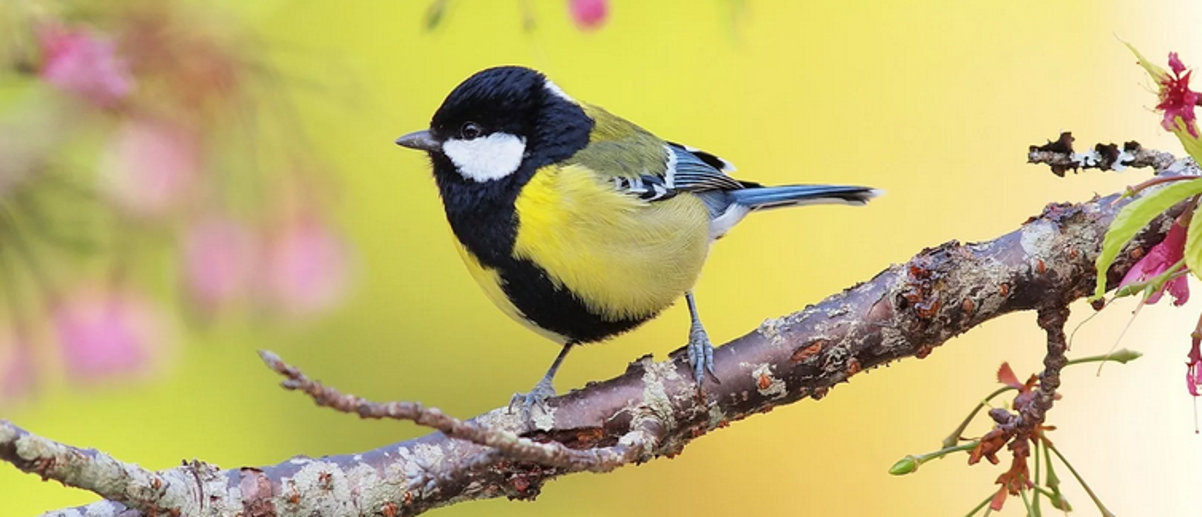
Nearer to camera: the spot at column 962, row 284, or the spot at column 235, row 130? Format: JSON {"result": "spot at column 962, row 284"}
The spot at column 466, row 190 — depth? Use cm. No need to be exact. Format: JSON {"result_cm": 47}
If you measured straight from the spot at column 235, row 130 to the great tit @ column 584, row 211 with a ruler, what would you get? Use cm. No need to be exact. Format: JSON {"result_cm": 10}
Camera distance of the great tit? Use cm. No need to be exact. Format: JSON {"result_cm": 45}
